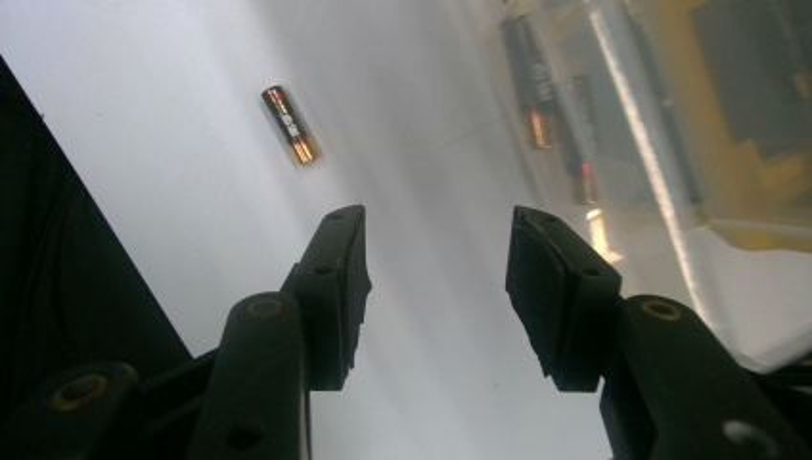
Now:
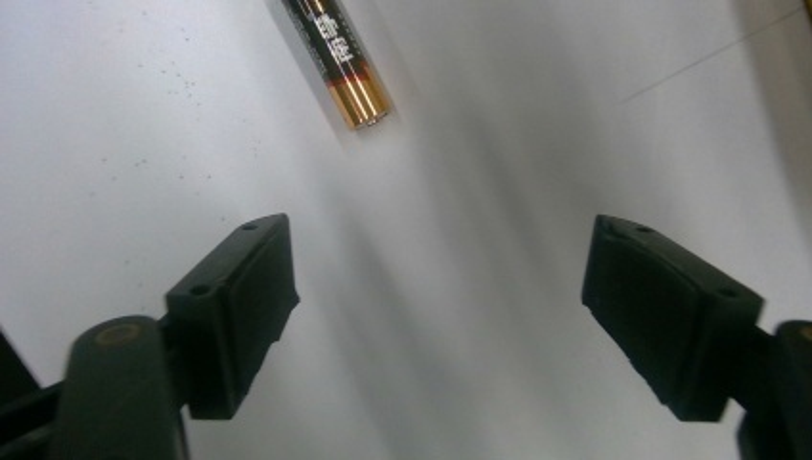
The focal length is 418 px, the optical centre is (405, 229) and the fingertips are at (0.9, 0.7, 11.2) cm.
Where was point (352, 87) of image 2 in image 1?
[300, 147]
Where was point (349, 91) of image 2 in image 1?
[298, 148]
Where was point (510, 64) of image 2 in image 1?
[382, 130]
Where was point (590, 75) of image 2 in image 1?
[424, 135]
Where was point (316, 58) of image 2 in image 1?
[282, 132]
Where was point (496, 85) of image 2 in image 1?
[375, 141]
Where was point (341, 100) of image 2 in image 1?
[295, 152]
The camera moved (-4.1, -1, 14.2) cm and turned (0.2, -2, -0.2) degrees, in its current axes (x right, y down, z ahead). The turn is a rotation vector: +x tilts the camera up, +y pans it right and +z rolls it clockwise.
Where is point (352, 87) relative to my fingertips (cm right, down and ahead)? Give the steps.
Match in image 1: (300, 147)
Lens distortion: small
With the camera's turn undone = (300, 147) rotated by (-0.2, 2, 0.2) degrees = (316, 149)
Parallax in y = 149 - 87 = 62 px
Pixels from centre = 149 - 229 = -80 px
Depth = (focal length × move down - pixels from centre × move ahead) / parallax = (418 × (-1) - (-80) × 14.2) / 62 = (-418 - (-1136)) / 62 = 718 / 62 = 11.6 cm
Right of the camera = (x - centre x) × depth / focal length = (352 - 405) × 11.6 / 418 = -1.5 cm
Down from the camera = (y - centre y) × depth / focal length = (87 - 229) × 11.6 / 418 = -3.9 cm
From the fingertips = (right, down, depth) - fingertips = (-1.5, -3.9, 11.6) - (0.9, 0.7, 11.2) = (-2.4, -4.6, 0.4) cm
Between the fingers? no
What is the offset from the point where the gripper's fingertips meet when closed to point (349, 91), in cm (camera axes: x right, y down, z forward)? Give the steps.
Match in image 1: (298, 148)
Lens distortion: small
With the camera's turn undone = (298, 148) rotated by (-0.2, 2, 0.2) degrees = (314, 150)
Parallax in y = 150 - 91 = 59 px
Pixels from centre = 150 - 229 = -79 px
Depth = (focal length × move down - pixels from centre × move ahead) / parallax = (418 × (-1) - (-79) × 14.2) / 59 = (-418 - (-1121.8)) / 59 = 703.8 / 59 = 11.9 cm
Right of the camera = (x - centre x) × depth / focal length = (349 - 405) × 11.9 / 418 = -1.6 cm
Down from the camera = (y - centre y) × depth / focal length = (91 - 229) × 11.9 / 418 = -3.9 cm
From the fingertips = (right, down, depth) - fingertips = (-1.6, -3.9, 11.9) - (0.9, 0.7, 11.2) = (-2.5, -4.6, 0.7) cm
Between the fingers? no
